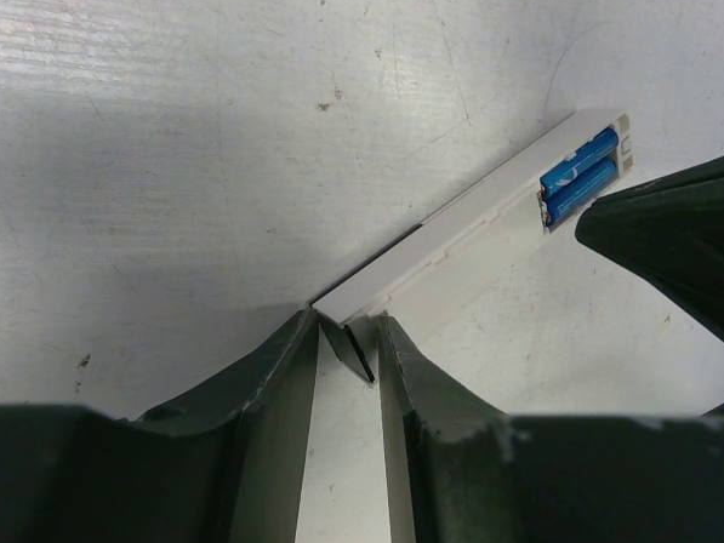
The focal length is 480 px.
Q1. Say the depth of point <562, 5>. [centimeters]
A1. 18.8 cm

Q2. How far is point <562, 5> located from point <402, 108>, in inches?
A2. 3.5 in

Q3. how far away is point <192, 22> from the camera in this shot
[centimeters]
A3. 11.7 cm

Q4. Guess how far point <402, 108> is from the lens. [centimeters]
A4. 15.9 cm

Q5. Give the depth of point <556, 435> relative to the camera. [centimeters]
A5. 3.3 cm

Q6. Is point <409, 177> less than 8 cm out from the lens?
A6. no

